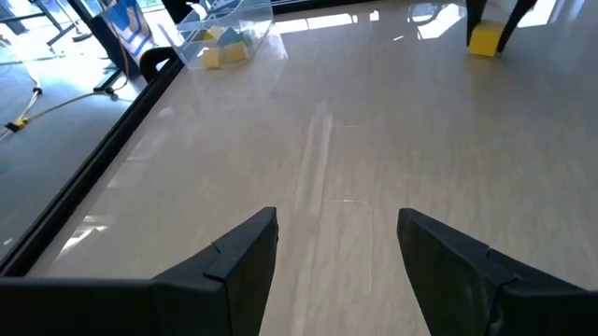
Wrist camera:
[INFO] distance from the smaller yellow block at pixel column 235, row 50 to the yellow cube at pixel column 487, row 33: 35 cm
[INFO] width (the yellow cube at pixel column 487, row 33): 3 cm
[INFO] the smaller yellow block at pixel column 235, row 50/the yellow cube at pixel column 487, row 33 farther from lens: the smaller yellow block
